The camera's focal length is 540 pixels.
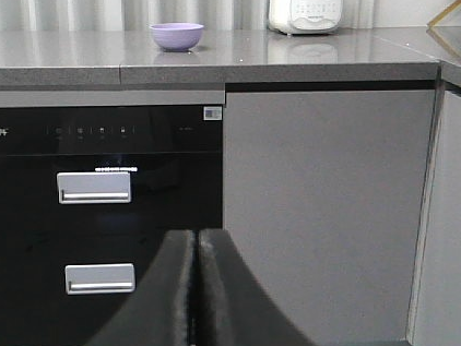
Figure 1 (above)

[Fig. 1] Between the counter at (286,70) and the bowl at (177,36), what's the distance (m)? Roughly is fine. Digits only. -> 0.3
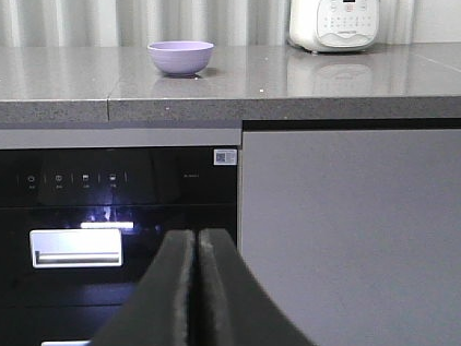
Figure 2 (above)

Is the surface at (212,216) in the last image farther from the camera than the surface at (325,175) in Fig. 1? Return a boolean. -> False
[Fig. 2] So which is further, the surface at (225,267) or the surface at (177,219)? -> surface at (177,219)
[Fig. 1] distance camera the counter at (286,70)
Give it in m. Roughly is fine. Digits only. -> 1.1
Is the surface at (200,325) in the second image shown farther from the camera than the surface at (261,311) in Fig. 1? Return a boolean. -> True
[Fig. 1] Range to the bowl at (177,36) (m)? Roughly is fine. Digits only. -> 1.2
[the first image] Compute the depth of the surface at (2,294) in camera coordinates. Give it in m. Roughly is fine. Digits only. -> 1.3
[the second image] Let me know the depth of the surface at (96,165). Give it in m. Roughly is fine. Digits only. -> 0.9
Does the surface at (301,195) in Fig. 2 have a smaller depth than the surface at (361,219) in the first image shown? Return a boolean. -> True
